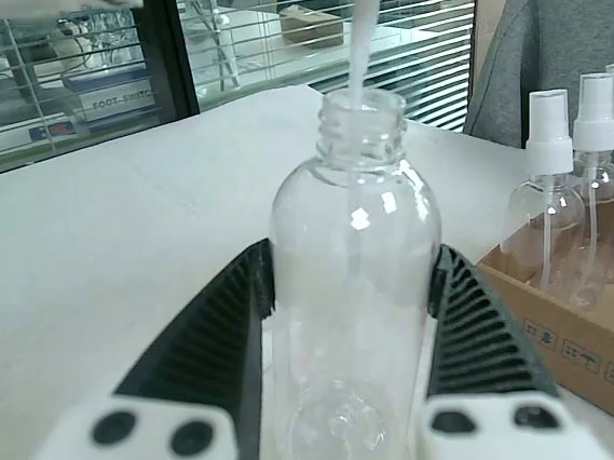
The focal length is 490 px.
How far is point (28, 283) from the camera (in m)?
0.391
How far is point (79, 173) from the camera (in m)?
0.589
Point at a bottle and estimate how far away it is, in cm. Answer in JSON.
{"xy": [356, 219], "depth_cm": 11.4}
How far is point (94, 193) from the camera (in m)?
0.536
